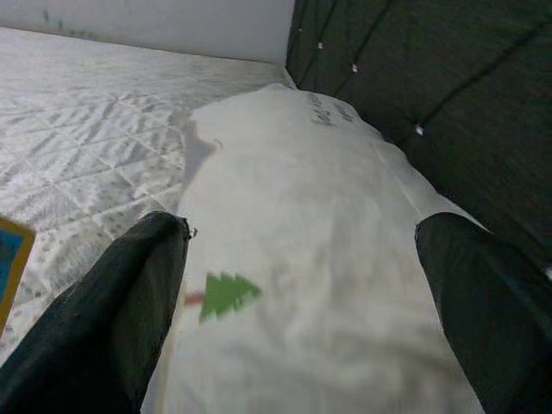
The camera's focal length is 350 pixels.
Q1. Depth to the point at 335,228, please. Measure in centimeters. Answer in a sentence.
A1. The point at 335,228 sits 28.3 centimeters from the camera.

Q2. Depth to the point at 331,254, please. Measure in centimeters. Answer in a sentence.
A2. The estimated depth of the point at 331,254 from the camera is 26.7 centimeters.

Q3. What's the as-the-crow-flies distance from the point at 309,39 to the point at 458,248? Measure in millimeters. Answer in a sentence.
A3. The vector from the point at 309,39 to the point at 458,248 has a length of 1039 millimeters.

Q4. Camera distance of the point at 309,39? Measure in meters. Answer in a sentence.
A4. The point at 309,39 lies at roughly 1.000 meters from the camera.

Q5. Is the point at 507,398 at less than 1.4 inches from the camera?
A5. nope

